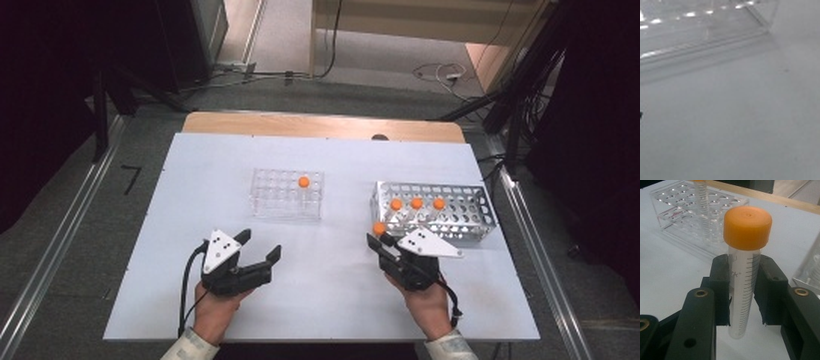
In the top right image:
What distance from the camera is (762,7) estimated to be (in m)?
0.276

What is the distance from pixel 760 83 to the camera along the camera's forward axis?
226 millimetres

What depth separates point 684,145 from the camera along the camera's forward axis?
185 millimetres

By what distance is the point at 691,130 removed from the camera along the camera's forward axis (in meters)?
0.192

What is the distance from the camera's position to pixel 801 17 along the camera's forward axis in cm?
28.6

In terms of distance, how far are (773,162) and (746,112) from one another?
0.113 ft

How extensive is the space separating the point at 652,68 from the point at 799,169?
0.105m

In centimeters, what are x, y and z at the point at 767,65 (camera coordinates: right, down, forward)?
(2.5, -1.7, 23.8)

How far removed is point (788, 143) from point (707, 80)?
2.44 inches

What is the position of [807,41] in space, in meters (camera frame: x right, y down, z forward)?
(0.058, -0.037, 0.265)

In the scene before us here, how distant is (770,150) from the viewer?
19.3cm

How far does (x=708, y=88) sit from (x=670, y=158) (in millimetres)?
53

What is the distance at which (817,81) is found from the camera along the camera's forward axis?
0.236 m

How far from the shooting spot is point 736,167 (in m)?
0.182

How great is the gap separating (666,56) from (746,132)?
7.3 centimetres

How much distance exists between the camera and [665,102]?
201 millimetres

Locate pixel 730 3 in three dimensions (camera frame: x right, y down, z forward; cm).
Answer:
(0.0, -5.7, 22.9)
